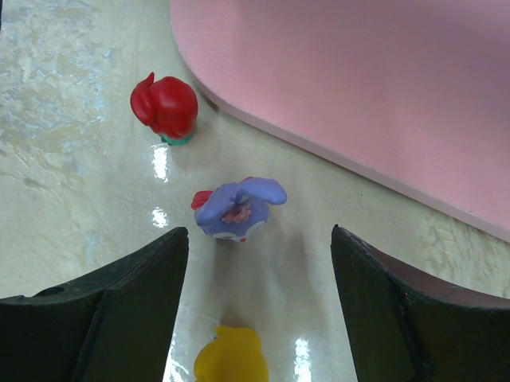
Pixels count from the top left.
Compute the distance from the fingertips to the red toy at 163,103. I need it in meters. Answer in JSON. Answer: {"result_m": 0.089}
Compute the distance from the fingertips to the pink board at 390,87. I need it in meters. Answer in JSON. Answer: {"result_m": 0.133}
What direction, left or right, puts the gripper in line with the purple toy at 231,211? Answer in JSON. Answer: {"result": "left"}
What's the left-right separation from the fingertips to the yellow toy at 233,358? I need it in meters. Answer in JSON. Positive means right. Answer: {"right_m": -0.012}
